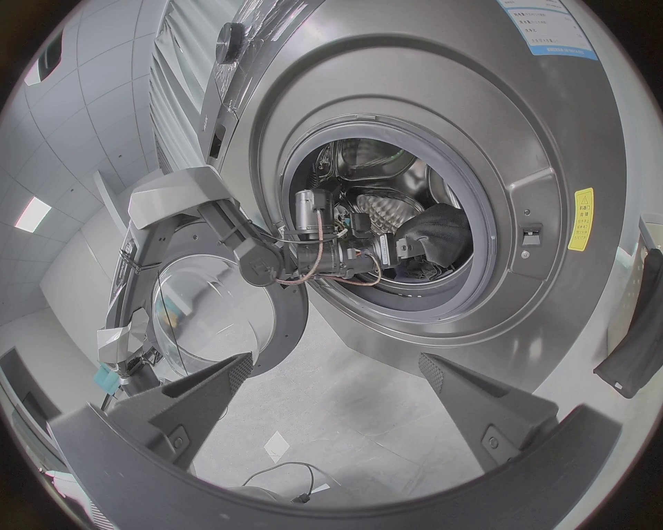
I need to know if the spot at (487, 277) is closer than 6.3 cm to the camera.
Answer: No
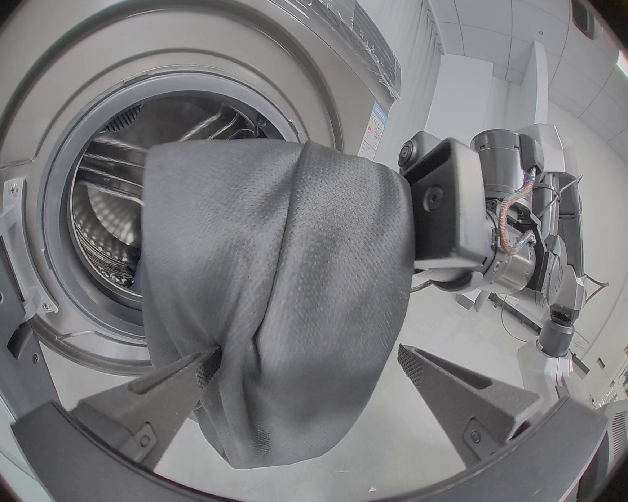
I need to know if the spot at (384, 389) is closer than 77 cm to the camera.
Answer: Yes
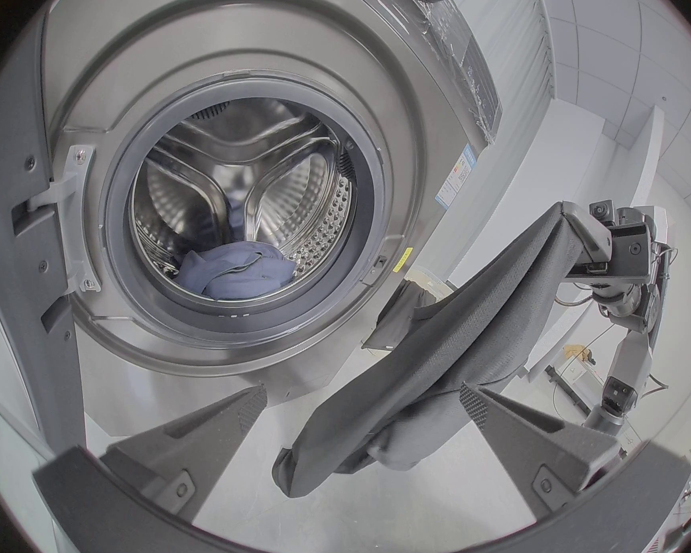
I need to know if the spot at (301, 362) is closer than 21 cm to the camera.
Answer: No
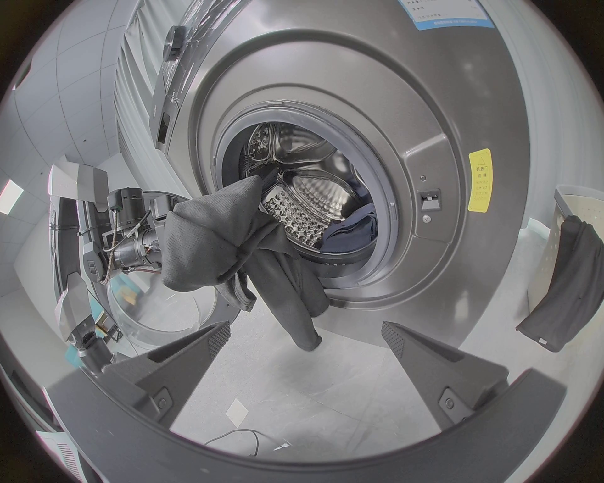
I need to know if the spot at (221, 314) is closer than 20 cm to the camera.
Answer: No
